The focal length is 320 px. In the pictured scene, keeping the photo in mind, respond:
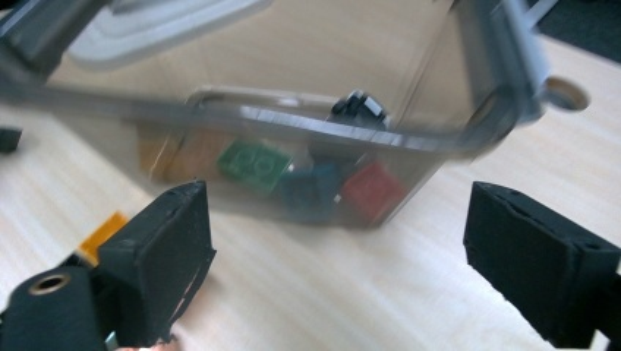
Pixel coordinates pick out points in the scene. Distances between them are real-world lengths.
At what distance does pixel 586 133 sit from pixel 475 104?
0.232 m

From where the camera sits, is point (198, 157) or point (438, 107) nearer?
point (198, 157)

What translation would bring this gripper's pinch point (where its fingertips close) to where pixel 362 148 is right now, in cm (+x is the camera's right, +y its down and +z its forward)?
(1.0, -1.6, 0.5)

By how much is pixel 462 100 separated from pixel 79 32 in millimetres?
224

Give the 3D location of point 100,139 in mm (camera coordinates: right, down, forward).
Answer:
(-109, -19, 165)

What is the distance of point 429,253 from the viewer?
0.228 meters

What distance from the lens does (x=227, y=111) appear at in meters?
0.122

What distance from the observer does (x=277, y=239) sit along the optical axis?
23.1 cm

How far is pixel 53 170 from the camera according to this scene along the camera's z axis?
258 mm

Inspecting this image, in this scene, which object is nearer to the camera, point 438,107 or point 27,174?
point 438,107

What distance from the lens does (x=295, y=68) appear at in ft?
1.076

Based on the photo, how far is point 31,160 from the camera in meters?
0.263

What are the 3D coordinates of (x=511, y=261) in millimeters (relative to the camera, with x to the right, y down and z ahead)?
(47, 20, 73)

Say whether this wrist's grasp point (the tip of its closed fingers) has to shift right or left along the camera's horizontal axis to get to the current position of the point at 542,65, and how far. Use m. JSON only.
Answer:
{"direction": "right", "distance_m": 0.093}

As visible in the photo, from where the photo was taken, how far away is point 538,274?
66 millimetres

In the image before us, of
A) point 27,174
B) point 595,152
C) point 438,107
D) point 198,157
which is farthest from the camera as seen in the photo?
point 595,152

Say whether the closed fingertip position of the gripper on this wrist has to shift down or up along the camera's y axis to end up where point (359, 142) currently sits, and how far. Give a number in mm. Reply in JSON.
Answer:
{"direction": "up", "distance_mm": 18}

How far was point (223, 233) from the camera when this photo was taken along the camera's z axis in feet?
0.763

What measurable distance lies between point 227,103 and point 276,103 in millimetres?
45

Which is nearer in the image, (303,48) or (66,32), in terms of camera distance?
(66,32)

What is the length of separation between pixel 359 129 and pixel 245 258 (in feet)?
0.476

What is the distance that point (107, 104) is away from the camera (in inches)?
4.84

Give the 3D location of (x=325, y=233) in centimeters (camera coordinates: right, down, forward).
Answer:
(1.2, 4.3, 23.4)

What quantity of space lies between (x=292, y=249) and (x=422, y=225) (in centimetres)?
9.9

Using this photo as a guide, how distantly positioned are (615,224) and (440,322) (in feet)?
0.543

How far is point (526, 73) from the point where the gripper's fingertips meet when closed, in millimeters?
103

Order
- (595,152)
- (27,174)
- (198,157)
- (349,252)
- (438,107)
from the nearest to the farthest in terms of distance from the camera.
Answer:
(198,157), (438,107), (349,252), (27,174), (595,152)
